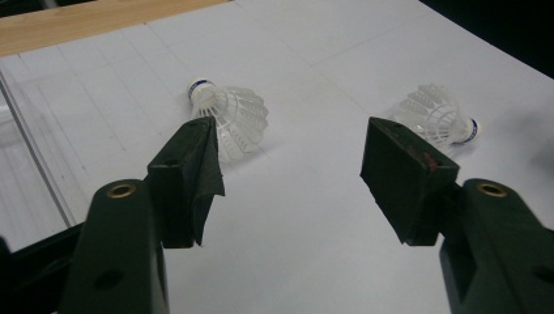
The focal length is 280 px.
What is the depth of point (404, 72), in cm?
34.0
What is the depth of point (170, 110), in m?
0.249
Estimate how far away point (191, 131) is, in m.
0.098
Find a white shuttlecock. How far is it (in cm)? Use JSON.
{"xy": [231, 104], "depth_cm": 23.8}
